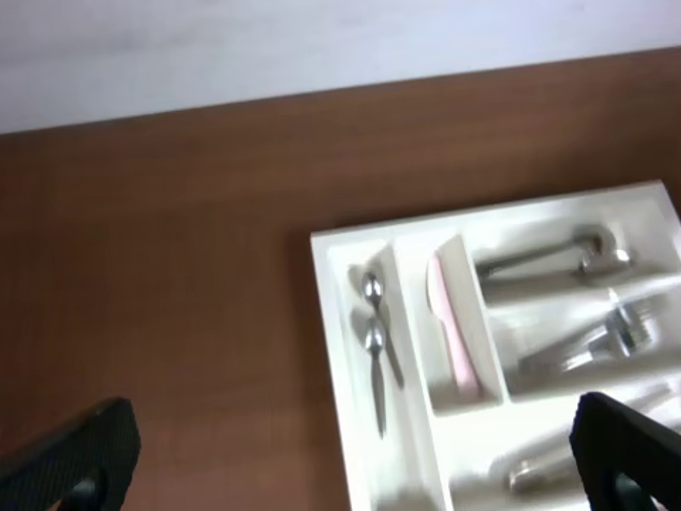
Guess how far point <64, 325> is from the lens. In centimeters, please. Approximately 55.9 cm
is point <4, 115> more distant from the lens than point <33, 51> Yep
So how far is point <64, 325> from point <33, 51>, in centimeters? Approximately 31.8 cm
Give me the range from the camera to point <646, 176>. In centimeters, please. Approximately 60.3 cm
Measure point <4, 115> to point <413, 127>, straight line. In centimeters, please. Approximately 54.5 cm
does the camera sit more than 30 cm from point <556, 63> Yep
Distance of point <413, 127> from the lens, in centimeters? Approximately 63.7 cm
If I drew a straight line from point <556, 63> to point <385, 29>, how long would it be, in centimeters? Approximately 28.2 cm
